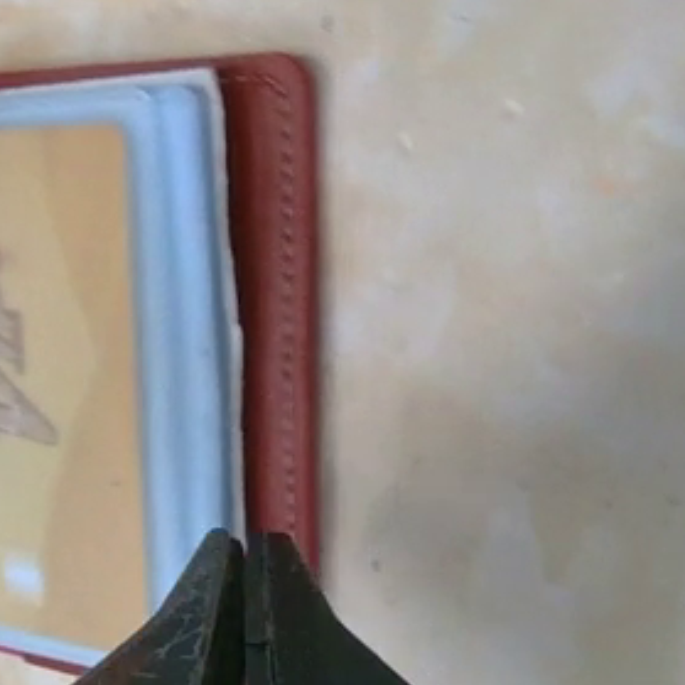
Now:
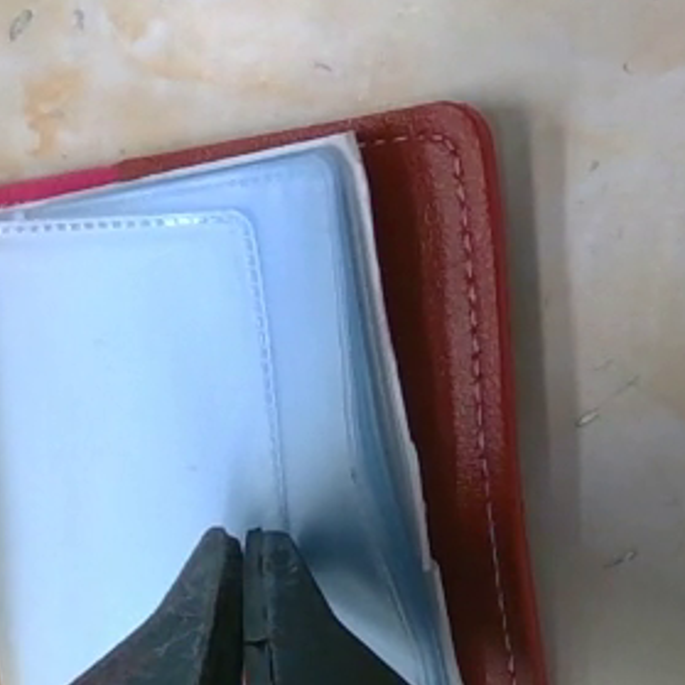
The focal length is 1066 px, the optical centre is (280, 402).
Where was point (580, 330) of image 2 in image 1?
out of view
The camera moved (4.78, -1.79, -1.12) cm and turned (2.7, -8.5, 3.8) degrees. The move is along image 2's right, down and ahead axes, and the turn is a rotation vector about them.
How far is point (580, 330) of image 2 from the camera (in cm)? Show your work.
In image 1: out of view, so can't triangulate
Depth by eye: about 12.7 cm
